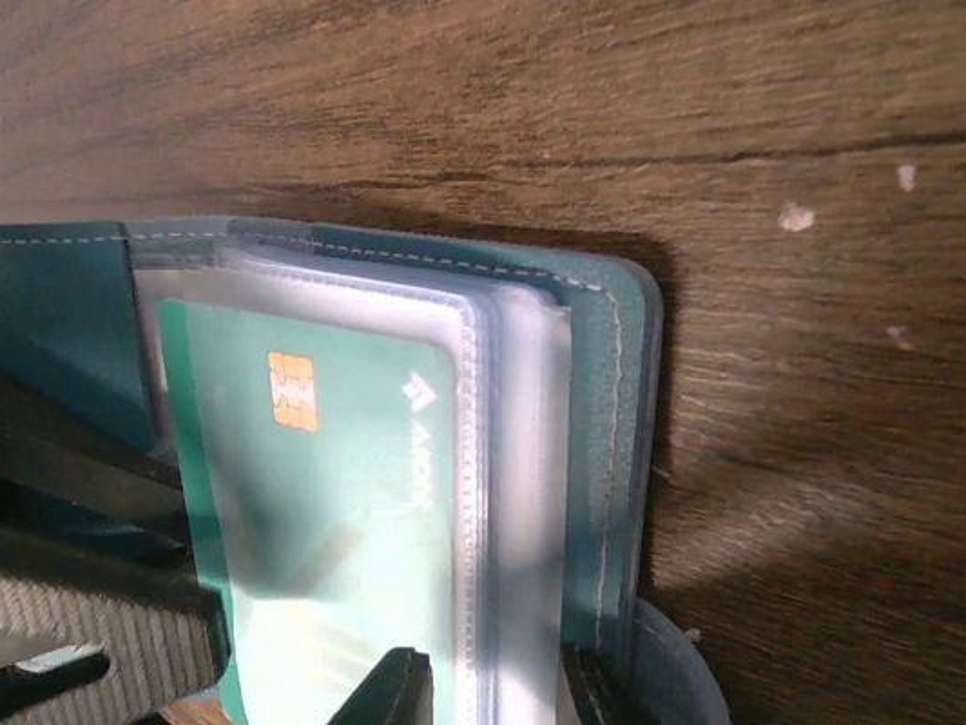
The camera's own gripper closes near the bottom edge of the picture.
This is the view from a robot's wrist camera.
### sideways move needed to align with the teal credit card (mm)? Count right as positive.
-26

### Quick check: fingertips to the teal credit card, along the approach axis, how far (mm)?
19

